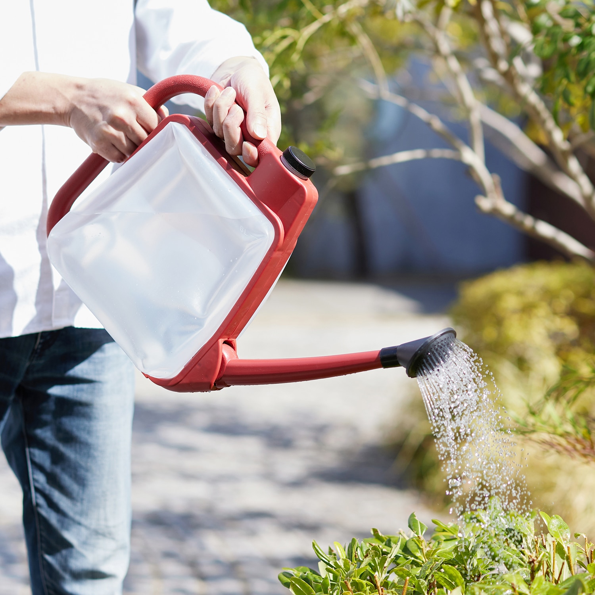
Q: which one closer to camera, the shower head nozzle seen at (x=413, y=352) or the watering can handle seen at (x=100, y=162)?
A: the shower head nozzle
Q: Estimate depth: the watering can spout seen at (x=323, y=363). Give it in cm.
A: 113.6 centimeters
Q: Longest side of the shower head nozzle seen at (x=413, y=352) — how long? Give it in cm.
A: 8.9 centimeters
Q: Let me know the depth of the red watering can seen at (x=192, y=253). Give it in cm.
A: 119.6 centimeters
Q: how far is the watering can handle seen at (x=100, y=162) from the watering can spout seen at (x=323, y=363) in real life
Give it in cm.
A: 40.5 centimeters
